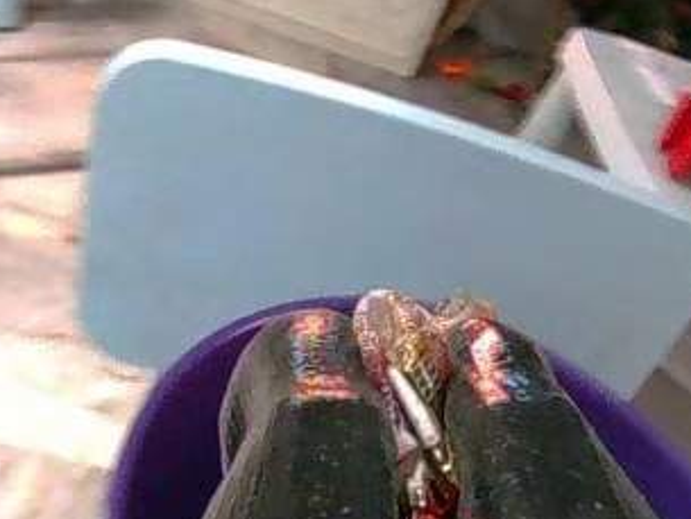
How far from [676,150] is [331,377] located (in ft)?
3.311

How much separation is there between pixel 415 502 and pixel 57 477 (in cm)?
99.4

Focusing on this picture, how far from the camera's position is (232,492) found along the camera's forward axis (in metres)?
0.066

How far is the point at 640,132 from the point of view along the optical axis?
1.075 meters

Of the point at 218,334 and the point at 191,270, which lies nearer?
the point at 218,334

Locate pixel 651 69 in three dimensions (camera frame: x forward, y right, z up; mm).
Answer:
(1258, 415, 259)

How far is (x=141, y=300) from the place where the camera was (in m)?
0.518

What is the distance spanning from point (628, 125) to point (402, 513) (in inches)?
42.01

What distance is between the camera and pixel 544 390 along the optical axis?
7.7cm

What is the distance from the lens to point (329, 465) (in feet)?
0.214

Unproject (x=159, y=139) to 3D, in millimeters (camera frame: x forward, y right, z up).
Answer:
(474, -96, 62)

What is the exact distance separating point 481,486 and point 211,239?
444mm

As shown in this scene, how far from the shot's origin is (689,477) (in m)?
0.409

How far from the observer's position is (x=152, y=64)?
17.96 inches

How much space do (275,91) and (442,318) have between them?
1.256 ft

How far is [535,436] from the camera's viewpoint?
0.229ft

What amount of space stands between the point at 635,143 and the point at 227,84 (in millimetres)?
693

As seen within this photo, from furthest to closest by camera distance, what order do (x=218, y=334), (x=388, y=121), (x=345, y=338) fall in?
(x=388, y=121), (x=218, y=334), (x=345, y=338)

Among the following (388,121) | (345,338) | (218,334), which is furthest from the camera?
(388,121)

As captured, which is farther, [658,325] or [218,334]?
[658,325]

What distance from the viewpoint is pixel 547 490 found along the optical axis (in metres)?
0.065

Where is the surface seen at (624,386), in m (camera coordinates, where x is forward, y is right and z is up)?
(0.567, 0.171, -0.078)
